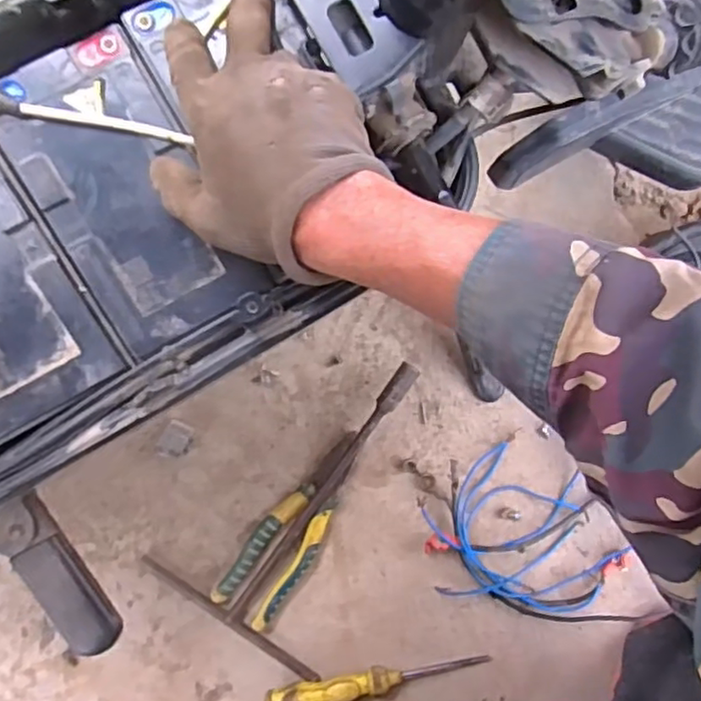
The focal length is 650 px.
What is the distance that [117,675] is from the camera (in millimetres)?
631

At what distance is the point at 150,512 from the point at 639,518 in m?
0.503

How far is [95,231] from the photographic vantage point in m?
0.441

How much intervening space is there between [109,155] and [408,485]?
0.371 metres

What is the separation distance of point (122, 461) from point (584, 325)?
50.9cm

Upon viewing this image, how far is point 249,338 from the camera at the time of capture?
44.0 centimetres

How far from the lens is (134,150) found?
0.438m

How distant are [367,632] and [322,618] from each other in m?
0.044

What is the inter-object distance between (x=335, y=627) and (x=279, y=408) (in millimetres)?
213

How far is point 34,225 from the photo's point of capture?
0.441 m

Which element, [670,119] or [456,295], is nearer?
[456,295]

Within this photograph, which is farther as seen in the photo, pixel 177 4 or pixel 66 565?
pixel 66 565

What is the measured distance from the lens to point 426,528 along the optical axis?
0.617 metres

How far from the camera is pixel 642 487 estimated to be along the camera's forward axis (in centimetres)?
25.1

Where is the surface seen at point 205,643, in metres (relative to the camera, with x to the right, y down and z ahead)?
(-0.129, 0.272, 0.630)

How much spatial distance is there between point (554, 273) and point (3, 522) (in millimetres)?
424

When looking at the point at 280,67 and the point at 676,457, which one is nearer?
the point at 676,457

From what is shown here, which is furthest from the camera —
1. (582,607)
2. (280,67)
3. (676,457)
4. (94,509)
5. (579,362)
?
(94,509)

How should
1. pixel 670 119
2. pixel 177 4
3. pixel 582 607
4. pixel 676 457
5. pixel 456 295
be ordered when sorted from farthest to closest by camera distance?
1. pixel 582 607
2. pixel 670 119
3. pixel 177 4
4. pixel 456 295
5. pixel 676 457

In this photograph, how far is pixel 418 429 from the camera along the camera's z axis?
632 mm

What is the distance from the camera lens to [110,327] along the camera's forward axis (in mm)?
441

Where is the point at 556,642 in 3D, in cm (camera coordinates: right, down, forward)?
(19.7, 28.0, 59.0)

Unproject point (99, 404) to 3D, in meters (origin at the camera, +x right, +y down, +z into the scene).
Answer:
(-0.152, 0.035, 0.441)
